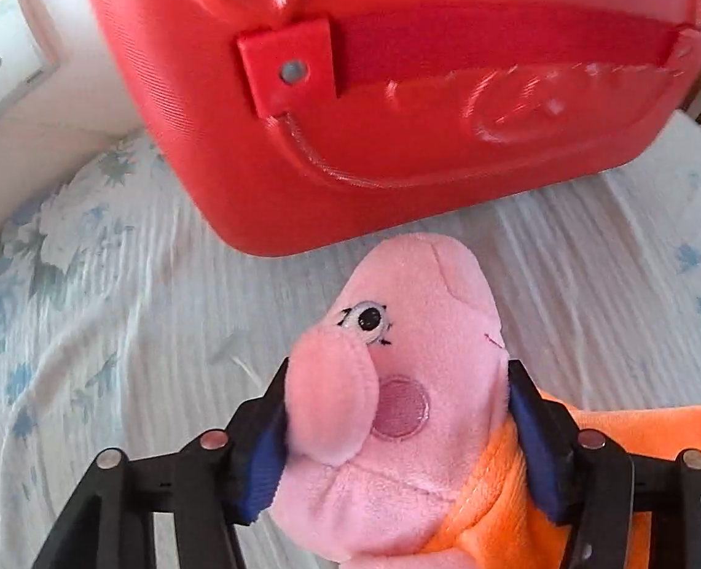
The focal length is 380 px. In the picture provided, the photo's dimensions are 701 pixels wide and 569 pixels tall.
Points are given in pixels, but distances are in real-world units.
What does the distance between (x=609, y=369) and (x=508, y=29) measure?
173 millimetres

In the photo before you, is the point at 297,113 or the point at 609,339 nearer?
the point at 297,113

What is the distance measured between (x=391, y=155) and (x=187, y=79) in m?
0.075

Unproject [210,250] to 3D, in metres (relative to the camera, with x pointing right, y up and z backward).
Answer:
(-0.084, 0.020, -0.213)

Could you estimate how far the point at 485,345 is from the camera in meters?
0.104

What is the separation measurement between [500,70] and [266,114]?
73 mm

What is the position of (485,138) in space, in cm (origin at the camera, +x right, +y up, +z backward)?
(5.2, 5.7, -13.3)

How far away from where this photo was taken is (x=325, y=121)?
10.5 centimetres

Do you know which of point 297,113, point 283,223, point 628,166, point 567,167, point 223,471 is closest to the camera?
point 223,471

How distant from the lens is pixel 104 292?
210 mm

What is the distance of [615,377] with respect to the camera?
162 mm

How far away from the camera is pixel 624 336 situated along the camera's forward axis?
0.170 metres

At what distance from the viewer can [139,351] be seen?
0.632 ft

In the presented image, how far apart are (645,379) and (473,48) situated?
19.2cm

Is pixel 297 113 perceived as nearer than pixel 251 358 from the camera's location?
Yes

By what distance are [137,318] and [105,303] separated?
3.2 cm

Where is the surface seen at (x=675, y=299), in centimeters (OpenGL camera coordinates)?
(20.3, -1.2, -17.3)

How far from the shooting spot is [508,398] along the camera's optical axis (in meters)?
0.095

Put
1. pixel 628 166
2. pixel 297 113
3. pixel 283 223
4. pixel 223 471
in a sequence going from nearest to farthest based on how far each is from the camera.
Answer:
1. pixel 223 471
2. pixel 297 113
3. pixel 283 223
4. pixel 628 166

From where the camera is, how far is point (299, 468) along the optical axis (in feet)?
0.309

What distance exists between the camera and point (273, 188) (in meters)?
0.131

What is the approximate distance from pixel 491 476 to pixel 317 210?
0.115 meters

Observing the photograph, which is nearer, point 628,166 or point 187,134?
point 187,134
